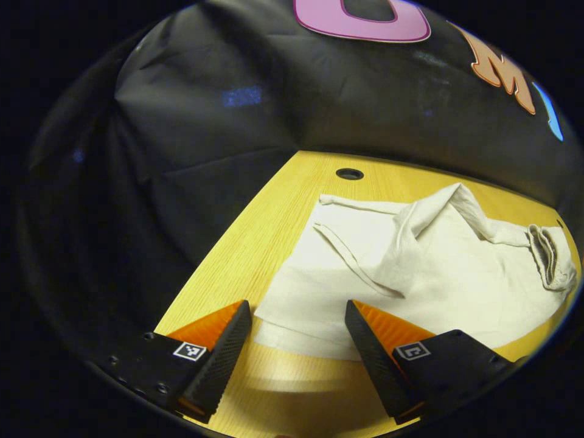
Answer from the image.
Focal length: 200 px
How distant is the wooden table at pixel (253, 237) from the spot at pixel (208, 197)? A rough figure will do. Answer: ~345 millimetres.
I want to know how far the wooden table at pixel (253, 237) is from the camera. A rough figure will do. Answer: ~215 millimetres.
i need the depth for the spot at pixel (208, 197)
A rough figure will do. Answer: ~492 millimetres.
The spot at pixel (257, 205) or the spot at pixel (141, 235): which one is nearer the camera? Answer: The spot at pixel (257, 205).
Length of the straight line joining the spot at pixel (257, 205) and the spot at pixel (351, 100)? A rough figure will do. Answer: ~311 millimetres.
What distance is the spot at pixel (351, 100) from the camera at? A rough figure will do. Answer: ~320 millimetres.
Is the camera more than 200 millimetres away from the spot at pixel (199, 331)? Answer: No.
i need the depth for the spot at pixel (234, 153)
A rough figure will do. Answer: ~432 millimetres.
